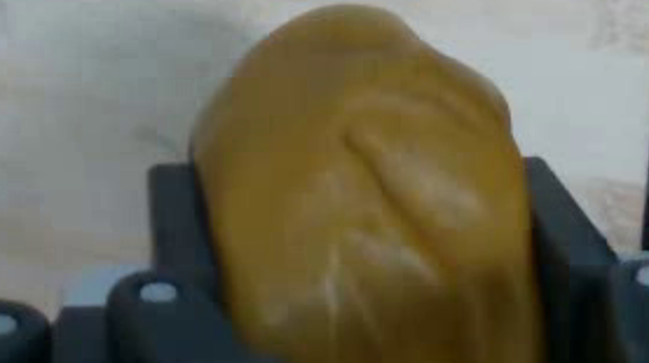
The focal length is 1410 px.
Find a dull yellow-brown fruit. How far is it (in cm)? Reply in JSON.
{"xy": [357, 158], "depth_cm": 17.5}
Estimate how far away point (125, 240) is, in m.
0.259
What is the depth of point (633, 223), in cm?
26.4
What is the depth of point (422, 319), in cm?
16.5
